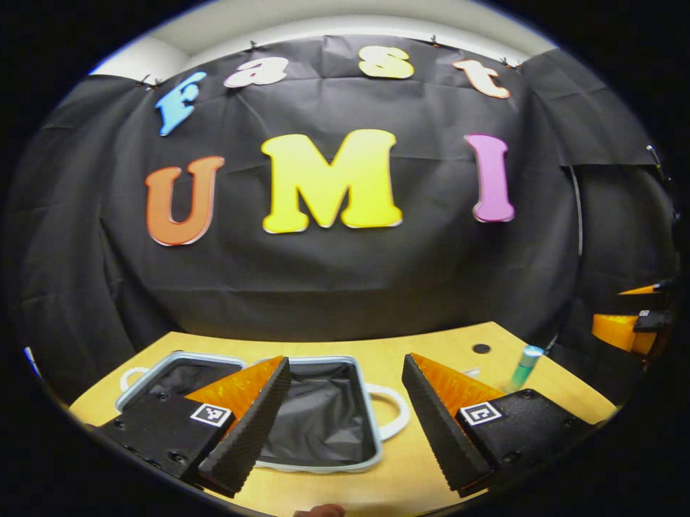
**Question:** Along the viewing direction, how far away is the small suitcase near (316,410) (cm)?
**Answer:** The depth of the small suitcase near (316,410) is 30.1 centimetres.

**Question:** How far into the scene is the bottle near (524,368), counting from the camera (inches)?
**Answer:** Measured from the camera, the bottle near (524,368) is 9.6 inches away.

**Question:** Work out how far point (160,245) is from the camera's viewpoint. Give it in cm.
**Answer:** Seen from the camera, point (160,245) lies at a depth of 52.3 centimetres.

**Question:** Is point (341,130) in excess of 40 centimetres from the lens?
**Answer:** yes

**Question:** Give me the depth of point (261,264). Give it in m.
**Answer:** Looking through the camera, point (261,264) is about 0.528 metres away.

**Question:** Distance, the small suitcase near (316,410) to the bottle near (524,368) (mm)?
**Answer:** In the real scene, the small suitcase near (316,410) and the bottle near (524,368) are separated by 359 millimetres, point to point.

